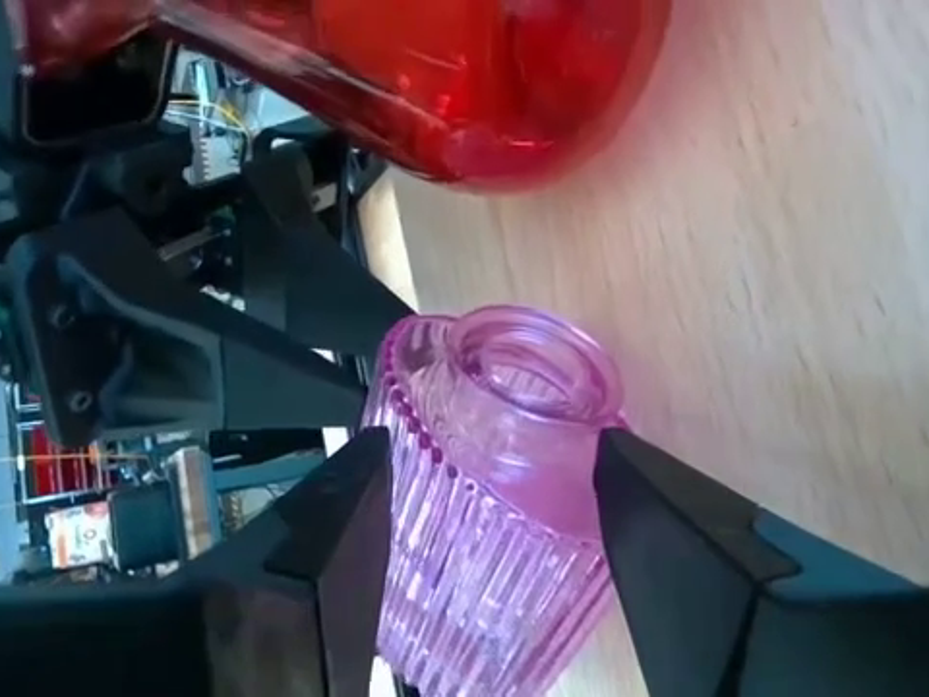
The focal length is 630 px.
- the pink vase at x=496, y=395 alignment move from the tool axis (centimeters): 0.1 left, 0.5 up
